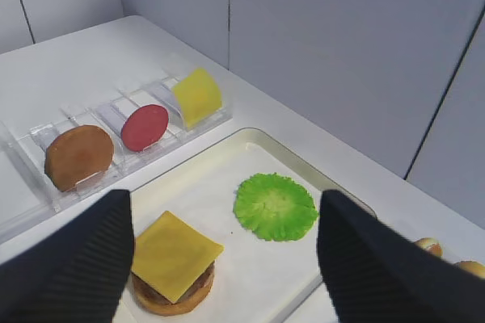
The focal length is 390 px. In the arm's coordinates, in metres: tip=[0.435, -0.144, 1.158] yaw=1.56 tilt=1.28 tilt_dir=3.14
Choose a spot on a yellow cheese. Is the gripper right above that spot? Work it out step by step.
Yellow cheese: at (173, 254)
Spot straight below the gripper: below the picture
Gap right in the picture ≈ -0.064 m
Gap up in the picture ≈ 0.181 m
Picture right, in the arm's axes = (cos(yaw), sin(yaw)) = (cos(1.56), sin(1.56)) = (0.011, 1.000)
Picture up, in the arm's axes = (-sin(yaw), cos(yaw)) = (-1.000, 0.011)
Move = gap right · picture right + gap up · picture up = -0.064 · (0.011, 1.000) + 0.181 · (-1.000, 0.011) = (-0.182, -0.062) m
New position = tip + move = (0.435, -0.144) + (-0.182, -0.062) = (0.253, -0.206) m
Distance to move = √((-0.182)² + (-0.062)²) = 0.192 m
Lined up (within 0.02 m)? 0.192 ≥ 0.02, so no
